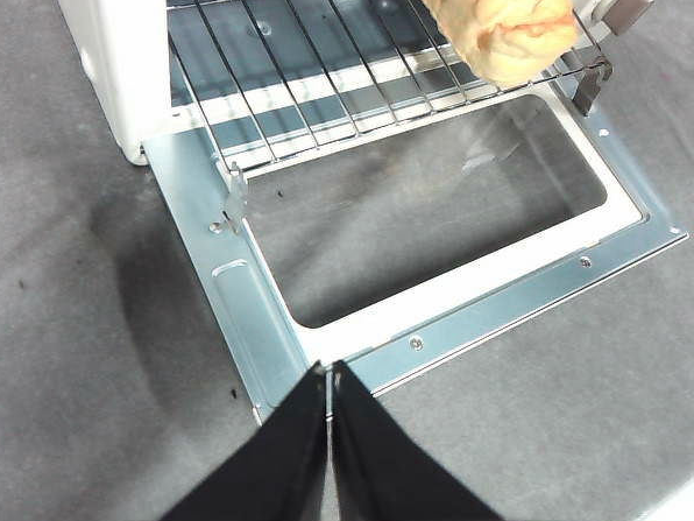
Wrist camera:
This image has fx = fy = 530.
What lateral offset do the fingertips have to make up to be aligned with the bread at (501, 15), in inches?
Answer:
It comes to 3.4 inches right.
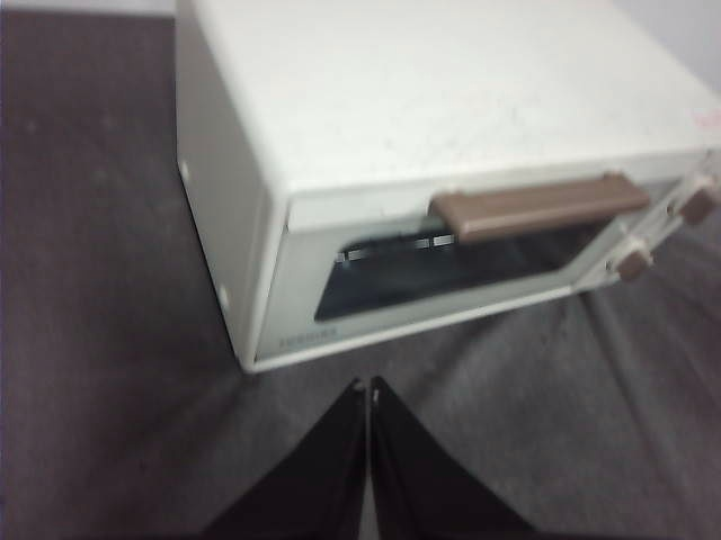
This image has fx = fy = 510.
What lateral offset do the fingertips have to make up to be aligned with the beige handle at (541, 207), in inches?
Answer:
It comes to 3.4 inches right.
